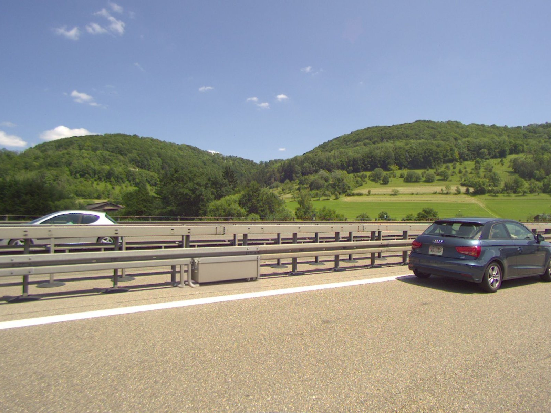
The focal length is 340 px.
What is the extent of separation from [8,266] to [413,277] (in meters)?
7.53

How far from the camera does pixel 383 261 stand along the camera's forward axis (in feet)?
33.9

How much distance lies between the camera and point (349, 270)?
859 cm

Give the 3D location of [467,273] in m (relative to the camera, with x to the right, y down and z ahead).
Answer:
(3.48, 1.17, 6.15)

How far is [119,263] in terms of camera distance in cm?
598

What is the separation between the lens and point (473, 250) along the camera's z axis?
624 centimetres

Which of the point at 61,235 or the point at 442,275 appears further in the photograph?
the point at 442,275

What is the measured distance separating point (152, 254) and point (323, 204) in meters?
71.3

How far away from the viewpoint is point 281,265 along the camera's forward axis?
917 centimetres

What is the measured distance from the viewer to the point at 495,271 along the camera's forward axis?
22.0 feet

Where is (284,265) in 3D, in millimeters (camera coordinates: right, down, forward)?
(230, 1534, 9123)

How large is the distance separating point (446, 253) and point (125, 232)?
5972mm

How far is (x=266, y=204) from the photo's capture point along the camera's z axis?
6820 cm

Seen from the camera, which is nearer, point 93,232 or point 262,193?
point 93,232

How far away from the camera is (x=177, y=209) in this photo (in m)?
79.6

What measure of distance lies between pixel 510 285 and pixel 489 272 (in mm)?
590

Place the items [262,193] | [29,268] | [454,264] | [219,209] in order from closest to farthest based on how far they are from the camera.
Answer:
[29,268]
[454,264]
[219,209]
[262,193]

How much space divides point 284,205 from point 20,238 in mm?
66628

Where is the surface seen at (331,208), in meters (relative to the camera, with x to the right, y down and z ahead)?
(12.56, 0.34, 76.33)

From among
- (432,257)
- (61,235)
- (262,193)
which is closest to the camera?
(61,235)

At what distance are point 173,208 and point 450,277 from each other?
256 ft

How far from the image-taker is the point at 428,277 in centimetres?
751
